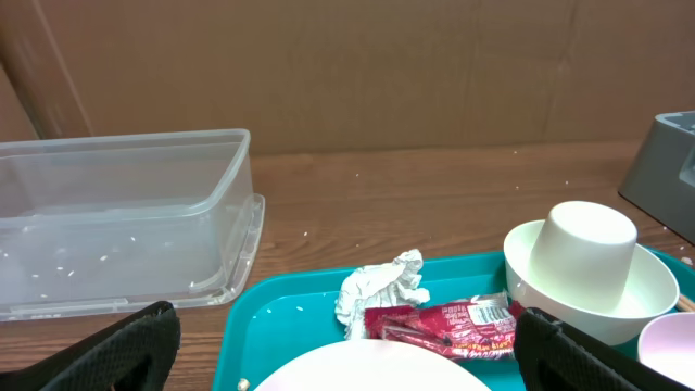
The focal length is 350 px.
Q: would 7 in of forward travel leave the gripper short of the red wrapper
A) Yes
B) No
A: B
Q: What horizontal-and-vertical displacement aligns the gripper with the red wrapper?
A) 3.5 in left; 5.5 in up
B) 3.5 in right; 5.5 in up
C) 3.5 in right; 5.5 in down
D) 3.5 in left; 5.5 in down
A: C
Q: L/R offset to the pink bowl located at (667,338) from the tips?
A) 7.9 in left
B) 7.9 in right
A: B
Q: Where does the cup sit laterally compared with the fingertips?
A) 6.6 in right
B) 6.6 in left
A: A
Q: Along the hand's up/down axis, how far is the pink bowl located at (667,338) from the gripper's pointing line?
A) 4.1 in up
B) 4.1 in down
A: B
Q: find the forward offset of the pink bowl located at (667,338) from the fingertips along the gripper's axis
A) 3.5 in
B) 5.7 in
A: A
